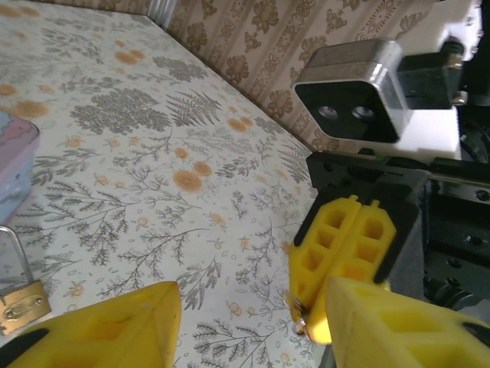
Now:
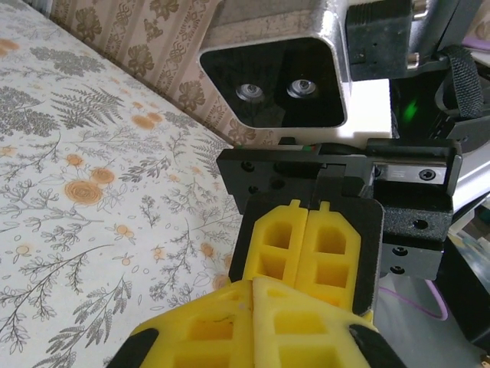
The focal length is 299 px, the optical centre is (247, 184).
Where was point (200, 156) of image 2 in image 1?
[284, 160]
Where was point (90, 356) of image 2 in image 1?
[187, 317]
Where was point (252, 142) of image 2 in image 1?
[334, 152]
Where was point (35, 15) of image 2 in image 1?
[157, 30]
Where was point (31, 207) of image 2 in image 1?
[149, 188]
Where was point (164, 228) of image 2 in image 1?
[250, 222]
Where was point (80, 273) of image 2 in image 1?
[182, 248]
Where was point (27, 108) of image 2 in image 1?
[148, 107]
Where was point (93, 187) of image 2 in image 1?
[194, 178]
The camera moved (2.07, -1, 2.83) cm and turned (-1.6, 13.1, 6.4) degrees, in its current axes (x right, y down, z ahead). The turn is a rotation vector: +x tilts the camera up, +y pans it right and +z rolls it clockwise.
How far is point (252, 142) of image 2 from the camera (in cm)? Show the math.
In image 1: (334, 152)
Lens distortion: small
Corrected for the turn = (334, 152) rotated by (1.6, -13.1, -6.4) degrees = (259, 139)
Disparity in x = 259 - 252 = 7 px, too small to triangulate
Depth by eye ≈ 69.6 cm
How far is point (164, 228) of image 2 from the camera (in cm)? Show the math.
In image 1: (250, 222)
Lens distortion: small
Corrected for the turn = (250, 222) rotated by (1.6, -13.1, -6.4) degrees = (185, 218)
Disparity in x = 185 - 164 = 21 px
Pixels from centre = 185 - 247 = -62 px
Depth = (focal length × move right - pixels from centre × move ahead) / disparity = (299 × 2.07 - (-62) × 2.83) / 21 = (618.93 - (-175.46)) / 21 = 794.39 / 21 = 37.8 cm
